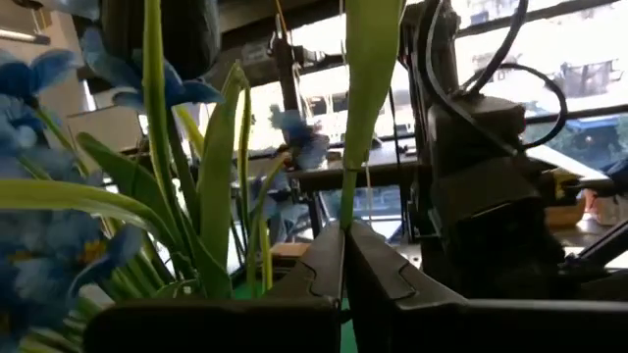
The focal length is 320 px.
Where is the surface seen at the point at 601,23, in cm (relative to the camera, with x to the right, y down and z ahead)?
(217.1, -119.5, 240.3)

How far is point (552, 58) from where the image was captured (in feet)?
8.392

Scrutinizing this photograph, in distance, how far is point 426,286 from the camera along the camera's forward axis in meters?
0.063

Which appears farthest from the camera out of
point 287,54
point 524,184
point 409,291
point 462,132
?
point 287,54

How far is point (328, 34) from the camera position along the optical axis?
10.024 feet

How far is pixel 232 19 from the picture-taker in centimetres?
318.2

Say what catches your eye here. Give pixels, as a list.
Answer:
- broad leaf [373,59]
- thin green stem [345,196]

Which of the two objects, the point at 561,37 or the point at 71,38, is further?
the point at 71,38

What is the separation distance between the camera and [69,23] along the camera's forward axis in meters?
3.578

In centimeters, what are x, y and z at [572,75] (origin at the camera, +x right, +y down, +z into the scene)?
(205.8, -83.7, 253.1)

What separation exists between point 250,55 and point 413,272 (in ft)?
11.733

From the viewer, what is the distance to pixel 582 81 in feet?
8.247

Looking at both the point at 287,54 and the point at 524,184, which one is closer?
the point at 524,184

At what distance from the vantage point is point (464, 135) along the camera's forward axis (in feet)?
0.706

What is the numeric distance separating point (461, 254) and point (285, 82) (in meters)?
0.873

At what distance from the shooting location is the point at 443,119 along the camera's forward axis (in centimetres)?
22.2

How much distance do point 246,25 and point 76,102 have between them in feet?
7.520

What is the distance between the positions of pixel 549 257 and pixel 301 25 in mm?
3310
